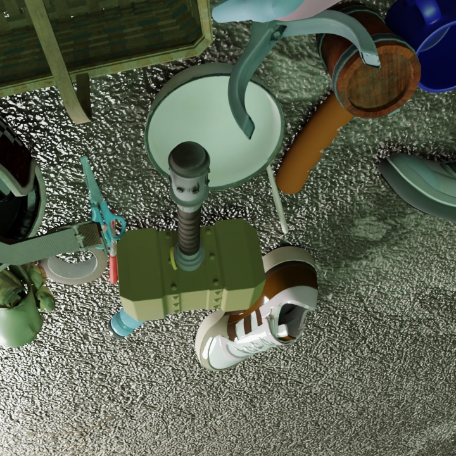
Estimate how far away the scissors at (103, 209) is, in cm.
74.5
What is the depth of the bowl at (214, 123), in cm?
65.3
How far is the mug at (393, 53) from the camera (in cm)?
60.5
